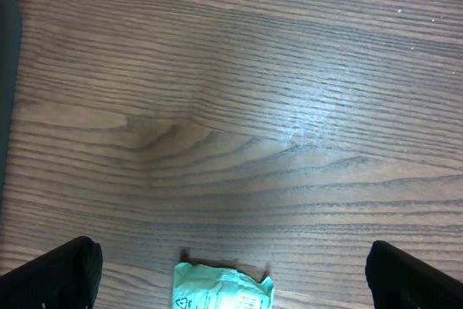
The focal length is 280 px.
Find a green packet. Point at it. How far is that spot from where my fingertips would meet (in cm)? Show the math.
Where the fingertips would meet: at (227, 253), depth ≈ 9.5 cm
Green packet: at (210, 287), depth ≈ 20.9 cm
Ahead = object depth - fingertip depth = 20.9 - 9.5 = 11.4 cm
Right of the fingertips ≈ -1.4 cm
Down from the fingertips ≈ 6.7 cm
Distance = √(ahead² + right² + down²) = √(11.4² + (-1.4)² + 6.7²) = 13.3 cm
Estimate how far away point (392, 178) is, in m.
0.21
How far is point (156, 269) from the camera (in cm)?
22.9
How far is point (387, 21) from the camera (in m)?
0.20
